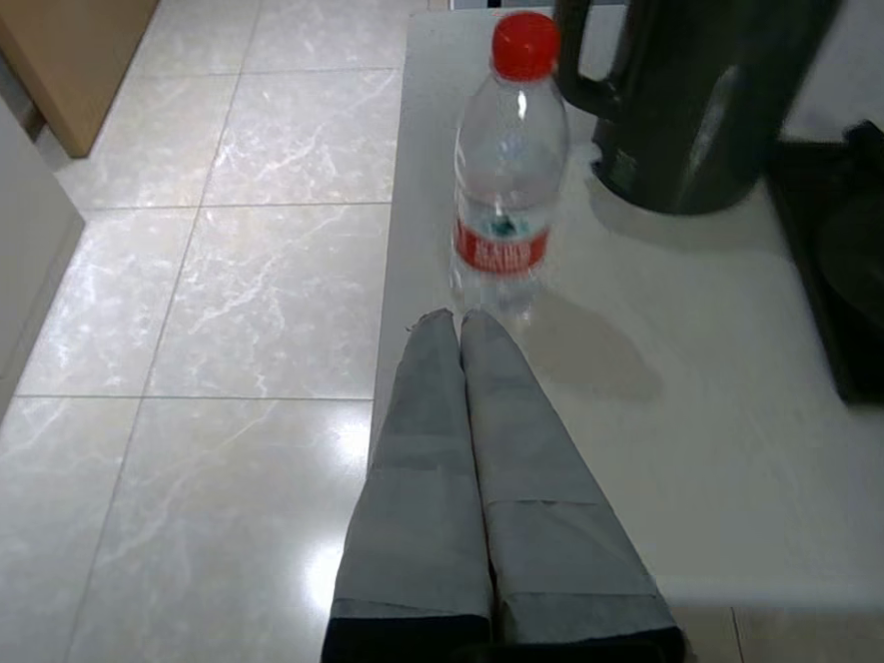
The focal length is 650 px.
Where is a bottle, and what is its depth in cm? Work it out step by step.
Location: (513, 128)
Opposite edges: (455, 152), (563, 170)
Size in the image = √((563 − 455)² + (170 − 152)²) = 109 px
Physical size ≈ 6.2 cm
Depth = focal length × physical size ÷ size in the image = 650 × 6.2 ÷ 109 = 37.0 cm
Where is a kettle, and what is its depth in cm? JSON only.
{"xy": [695, 93], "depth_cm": 43.4}
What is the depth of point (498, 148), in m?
0.353
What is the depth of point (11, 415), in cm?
146.9
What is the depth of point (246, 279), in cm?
163.7
